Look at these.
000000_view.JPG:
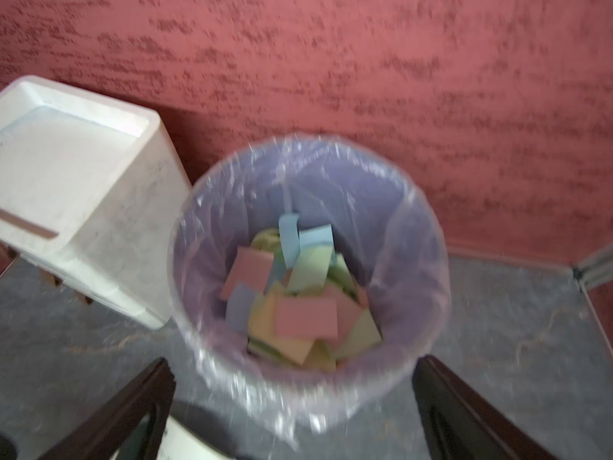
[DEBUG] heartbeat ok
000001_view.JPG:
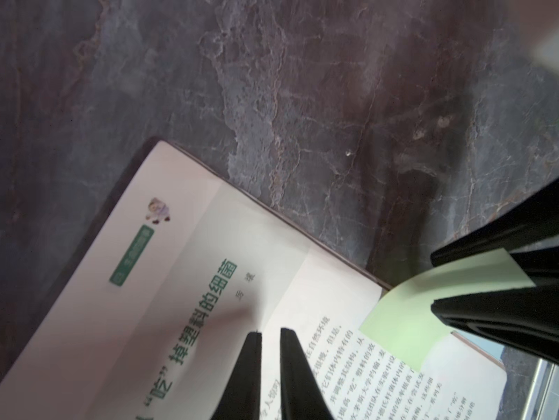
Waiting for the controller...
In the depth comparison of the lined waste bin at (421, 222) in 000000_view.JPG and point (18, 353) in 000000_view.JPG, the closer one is the lined waste bin at (421, 222) in 000000_view.JPG.
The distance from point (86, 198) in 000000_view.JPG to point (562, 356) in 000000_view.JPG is 738mm.
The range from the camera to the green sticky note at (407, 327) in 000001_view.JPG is 139mm.
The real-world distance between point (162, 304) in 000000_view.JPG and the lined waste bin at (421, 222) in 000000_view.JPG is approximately 402mm.
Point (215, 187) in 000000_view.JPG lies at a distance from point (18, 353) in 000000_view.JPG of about 487mm.
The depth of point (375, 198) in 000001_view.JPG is 135mm.
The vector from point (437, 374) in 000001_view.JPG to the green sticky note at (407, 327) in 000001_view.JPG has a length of 42mm.
